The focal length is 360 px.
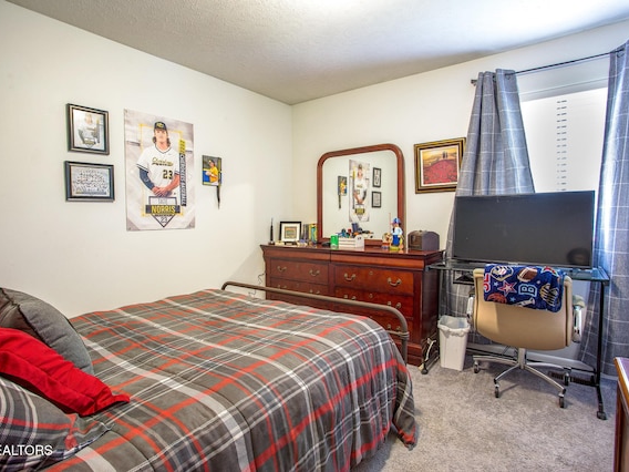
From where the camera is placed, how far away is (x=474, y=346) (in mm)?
3351

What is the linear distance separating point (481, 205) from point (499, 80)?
1.04 meters

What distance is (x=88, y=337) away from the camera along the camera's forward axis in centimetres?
181

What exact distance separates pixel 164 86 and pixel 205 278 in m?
1.81

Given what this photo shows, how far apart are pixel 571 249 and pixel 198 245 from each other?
3107 millimetres

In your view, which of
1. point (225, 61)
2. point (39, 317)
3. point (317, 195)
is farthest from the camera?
point (317, 195)

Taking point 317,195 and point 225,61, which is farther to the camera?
point 317,195

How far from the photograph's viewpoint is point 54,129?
8.32ft

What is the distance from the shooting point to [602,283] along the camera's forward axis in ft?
7.89

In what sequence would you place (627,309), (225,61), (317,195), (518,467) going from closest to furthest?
1. (518,467)
2. (627,309)
3. (225,61)
4. (317,195)

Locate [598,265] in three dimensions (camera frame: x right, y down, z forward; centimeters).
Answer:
(212, 22, 277)

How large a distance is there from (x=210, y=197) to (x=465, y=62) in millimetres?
2693

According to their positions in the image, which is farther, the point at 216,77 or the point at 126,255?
the point at 216,77

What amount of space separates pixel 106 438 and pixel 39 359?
0.35m

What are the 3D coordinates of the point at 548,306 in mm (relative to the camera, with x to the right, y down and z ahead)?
(1463, 439, 2312)

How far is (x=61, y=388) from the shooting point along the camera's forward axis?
1084 millimetres

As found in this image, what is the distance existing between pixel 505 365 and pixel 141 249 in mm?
3201

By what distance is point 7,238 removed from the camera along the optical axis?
7.67 feet

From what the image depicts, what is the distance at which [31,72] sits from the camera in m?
2.43

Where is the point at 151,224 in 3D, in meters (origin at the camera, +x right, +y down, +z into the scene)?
(-1.41, -0.10, 3.12)

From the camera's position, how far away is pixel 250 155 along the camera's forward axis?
4.05 meters

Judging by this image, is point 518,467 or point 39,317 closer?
point 39,317

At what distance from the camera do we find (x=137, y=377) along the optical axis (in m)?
1.36
